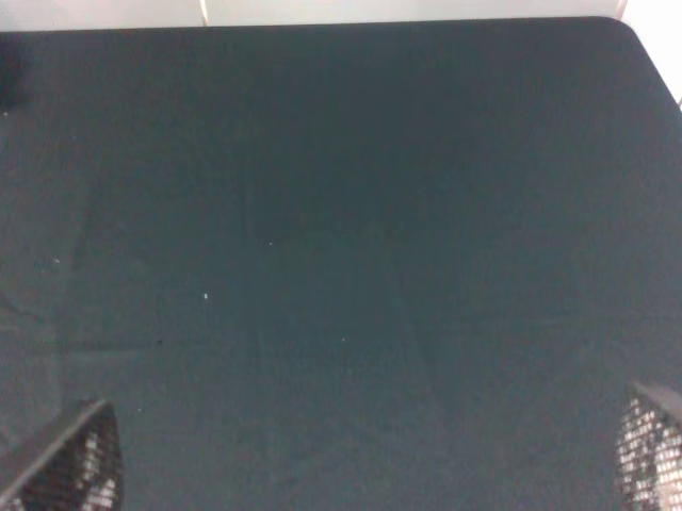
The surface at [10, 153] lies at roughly 52.1 cm from the camera.
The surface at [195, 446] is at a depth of 37.1 cm.
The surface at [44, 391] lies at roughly 39.3 cm from the camera.
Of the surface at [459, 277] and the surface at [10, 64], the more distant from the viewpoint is the surface at [10, 64].
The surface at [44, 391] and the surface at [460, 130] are 36.8 cm apart.
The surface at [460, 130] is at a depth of 54.6 cm.
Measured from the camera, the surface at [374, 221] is 48.1 cm away.
